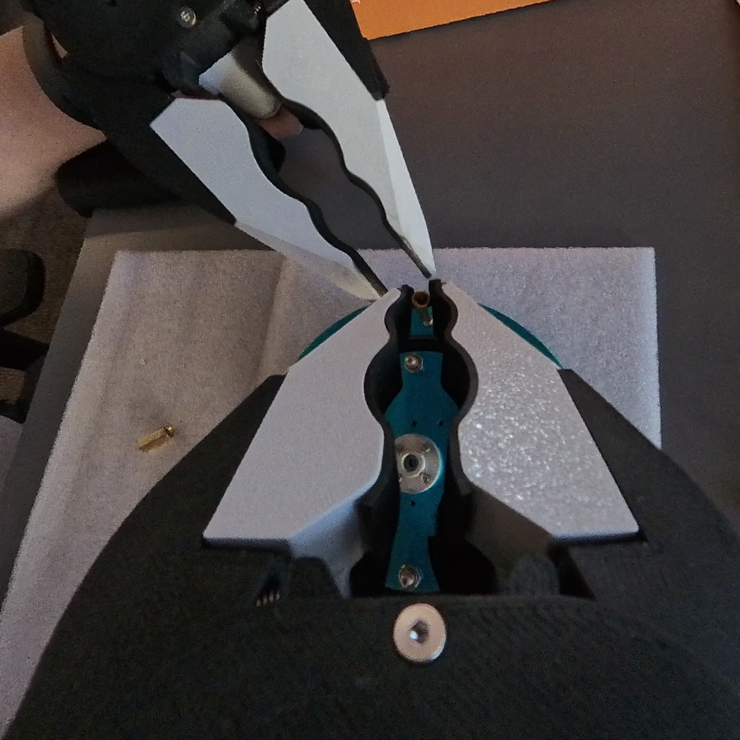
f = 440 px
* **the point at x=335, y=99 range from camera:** 144 mm
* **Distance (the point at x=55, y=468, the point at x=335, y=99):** 227 mm
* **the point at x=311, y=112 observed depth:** 146 mm
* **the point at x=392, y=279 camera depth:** 205 mm
